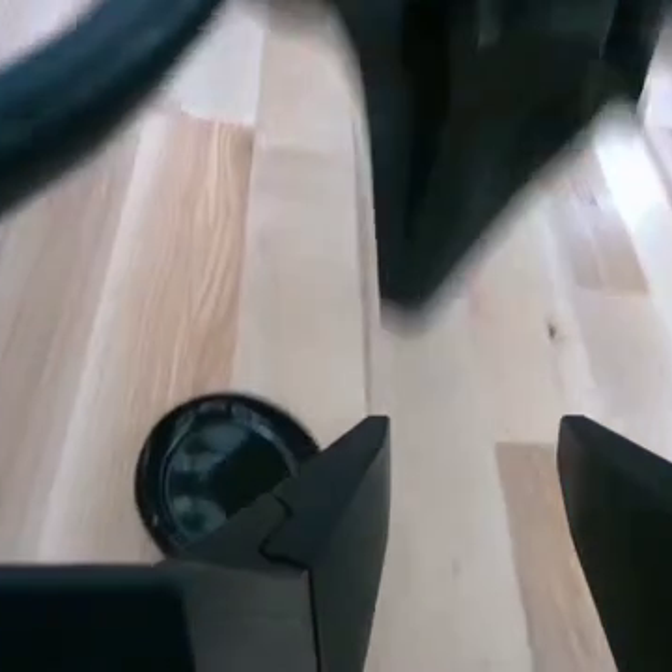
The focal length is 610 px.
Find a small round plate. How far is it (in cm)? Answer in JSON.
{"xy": [206, 475], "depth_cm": 17.3}
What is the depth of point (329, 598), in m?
0.07
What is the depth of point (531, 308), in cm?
24.8
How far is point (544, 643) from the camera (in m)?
0.17
